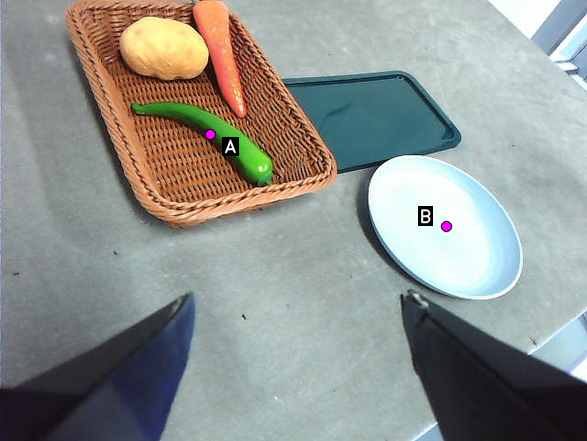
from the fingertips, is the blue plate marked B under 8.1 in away nope
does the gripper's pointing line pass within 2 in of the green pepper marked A nope
